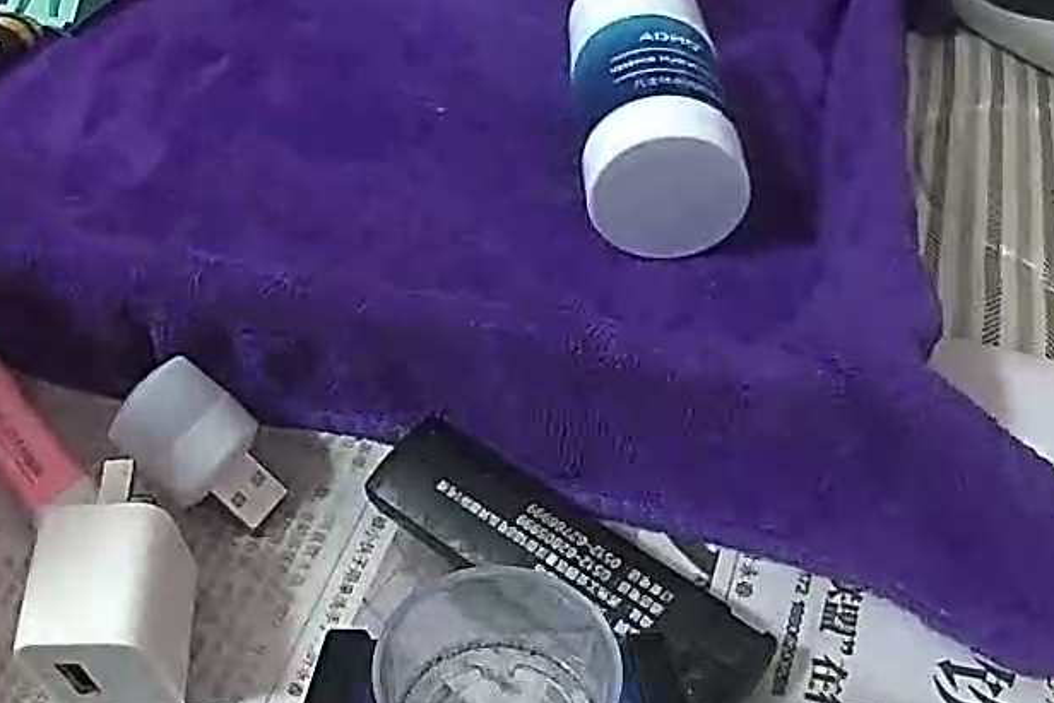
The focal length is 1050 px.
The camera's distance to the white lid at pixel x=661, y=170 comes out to 216 millimetres.
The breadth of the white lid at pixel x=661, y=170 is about 35 millimetres.
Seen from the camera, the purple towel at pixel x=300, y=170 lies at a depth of 262 millimetres.
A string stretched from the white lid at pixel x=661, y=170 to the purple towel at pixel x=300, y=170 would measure 97 millimetres.
